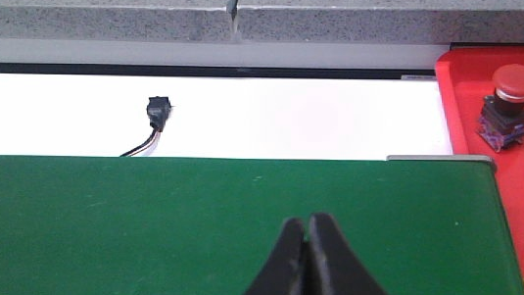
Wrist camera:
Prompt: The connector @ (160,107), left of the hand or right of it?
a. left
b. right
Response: a.

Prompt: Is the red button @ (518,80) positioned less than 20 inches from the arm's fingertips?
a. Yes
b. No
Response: a.

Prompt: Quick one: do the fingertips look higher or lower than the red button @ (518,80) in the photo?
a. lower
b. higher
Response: a.

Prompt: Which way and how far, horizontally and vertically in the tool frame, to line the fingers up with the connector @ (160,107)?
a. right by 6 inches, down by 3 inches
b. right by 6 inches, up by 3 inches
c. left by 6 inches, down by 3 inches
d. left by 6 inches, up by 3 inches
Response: c.

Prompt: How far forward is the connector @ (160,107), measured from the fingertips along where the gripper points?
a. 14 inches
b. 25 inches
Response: a.

